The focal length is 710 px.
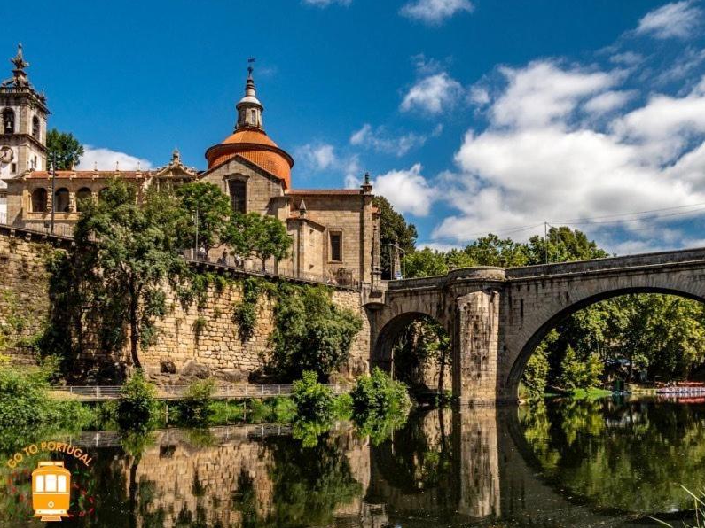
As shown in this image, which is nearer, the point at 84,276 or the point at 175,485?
the point at 175,485

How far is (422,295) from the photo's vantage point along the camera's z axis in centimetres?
4890

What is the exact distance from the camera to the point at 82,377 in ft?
113

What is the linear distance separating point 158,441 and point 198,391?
744 cm

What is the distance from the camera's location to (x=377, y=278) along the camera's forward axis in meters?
52.4

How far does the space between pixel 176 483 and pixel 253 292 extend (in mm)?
26622

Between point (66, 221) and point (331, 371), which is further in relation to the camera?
point (66, 221)

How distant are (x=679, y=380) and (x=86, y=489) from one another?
70566mm

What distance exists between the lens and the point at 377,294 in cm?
5162

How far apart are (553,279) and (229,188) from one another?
2615 cm

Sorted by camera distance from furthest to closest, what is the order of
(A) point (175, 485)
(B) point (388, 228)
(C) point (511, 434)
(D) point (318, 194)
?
1. (B) point (388, 228)
2. (D) point (318, 194)
3. (C) point (511, 434)
4. (A) point (175, 485)

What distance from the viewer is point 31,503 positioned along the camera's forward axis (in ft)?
51.0

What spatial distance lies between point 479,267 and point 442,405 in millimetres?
9903

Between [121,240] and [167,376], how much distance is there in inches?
321

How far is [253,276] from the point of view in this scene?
148ft

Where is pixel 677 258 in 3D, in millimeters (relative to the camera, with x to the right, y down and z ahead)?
(17155, -305, 37364)

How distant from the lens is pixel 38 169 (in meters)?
79.3

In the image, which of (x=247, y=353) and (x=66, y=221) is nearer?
(x=247, y=353)

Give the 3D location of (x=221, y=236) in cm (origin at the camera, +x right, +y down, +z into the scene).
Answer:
(-915, -195, 4929)

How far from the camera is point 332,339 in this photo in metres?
42.0

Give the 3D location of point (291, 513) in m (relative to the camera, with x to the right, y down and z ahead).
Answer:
(-1.34, 5.48, 15.52)

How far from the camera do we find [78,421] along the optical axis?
28.5m

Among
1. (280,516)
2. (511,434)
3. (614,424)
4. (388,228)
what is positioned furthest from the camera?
(388,228)
